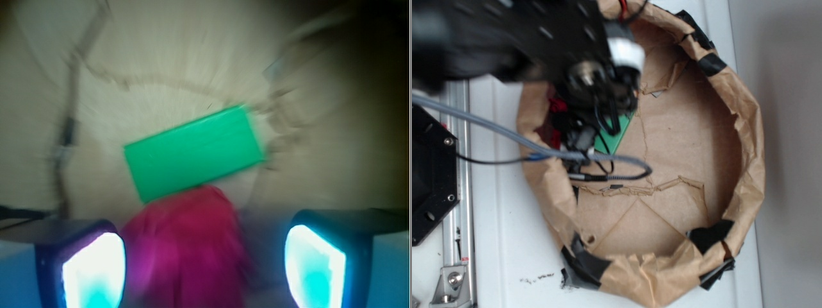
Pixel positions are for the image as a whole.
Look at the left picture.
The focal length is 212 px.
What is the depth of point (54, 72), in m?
0.106
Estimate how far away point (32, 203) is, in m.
0.106
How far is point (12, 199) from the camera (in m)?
0.106
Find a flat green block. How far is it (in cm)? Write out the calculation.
Location: (192, 158)
Opposite edges: (132, 176), (255, 131)
Size in pixels = sqrt((255 - 132)**2 + (176 - 131)**2) = 131 px
Actual size ~ 6.2 cm
Distance from the camera = focal length * actual size / size in pixels = 212 * 6.2 / 131 = 10.0 cm
